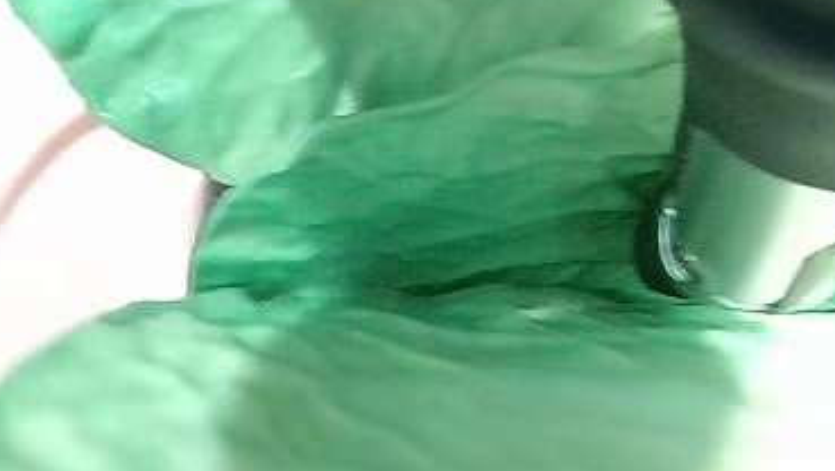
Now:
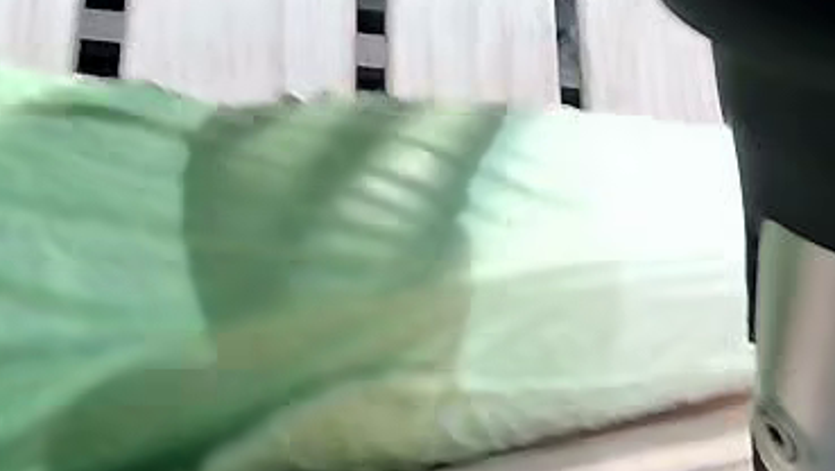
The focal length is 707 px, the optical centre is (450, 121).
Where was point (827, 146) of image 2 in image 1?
on the gripper
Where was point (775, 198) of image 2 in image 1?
on the gripper
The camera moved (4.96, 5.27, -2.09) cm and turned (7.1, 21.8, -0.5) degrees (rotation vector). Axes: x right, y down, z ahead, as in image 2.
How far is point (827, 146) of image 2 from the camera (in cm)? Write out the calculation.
In image 1: it moves with the camera, so can't triangulate
Depth by eye ~ 6.4 cm
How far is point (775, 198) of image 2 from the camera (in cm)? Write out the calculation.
In image 1: it moves with the camera, so can't triangulate
Depth by eye ~ 7.1 cm
